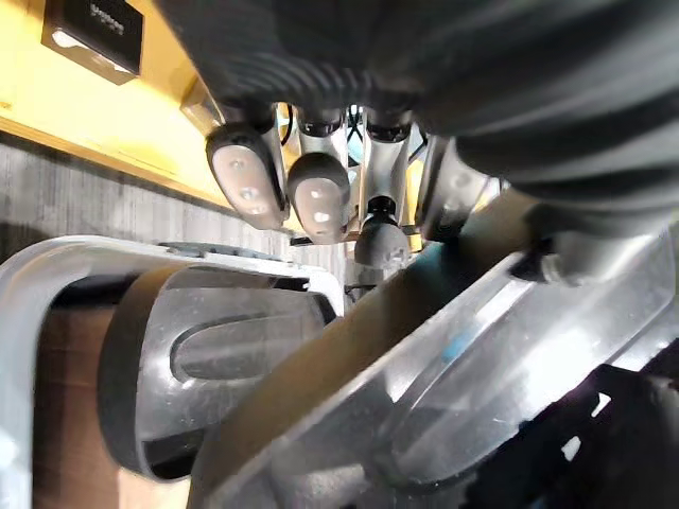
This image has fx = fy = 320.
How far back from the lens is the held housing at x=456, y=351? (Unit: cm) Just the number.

12.1

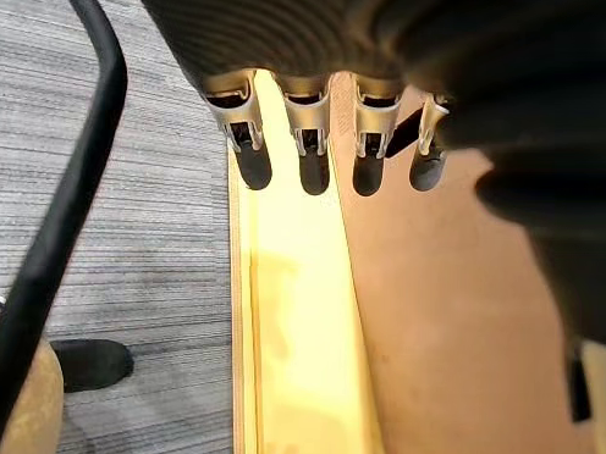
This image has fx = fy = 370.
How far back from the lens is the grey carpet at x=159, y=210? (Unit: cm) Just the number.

61.6

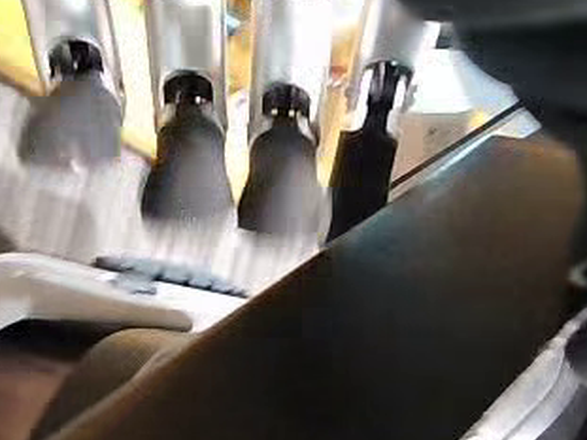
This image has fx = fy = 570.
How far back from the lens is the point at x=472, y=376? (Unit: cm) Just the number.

8.8

